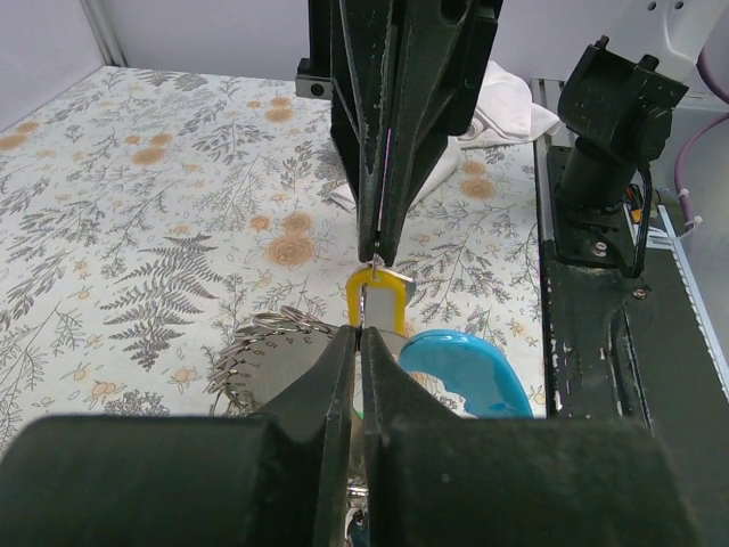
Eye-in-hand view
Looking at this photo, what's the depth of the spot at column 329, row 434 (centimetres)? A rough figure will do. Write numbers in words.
Six centimetres
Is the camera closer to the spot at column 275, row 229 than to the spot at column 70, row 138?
Yes
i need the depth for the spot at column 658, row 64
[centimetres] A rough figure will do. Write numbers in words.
Thirty-three centimetres
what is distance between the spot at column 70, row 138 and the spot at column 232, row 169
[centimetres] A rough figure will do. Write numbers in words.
Twenty-five centimetres
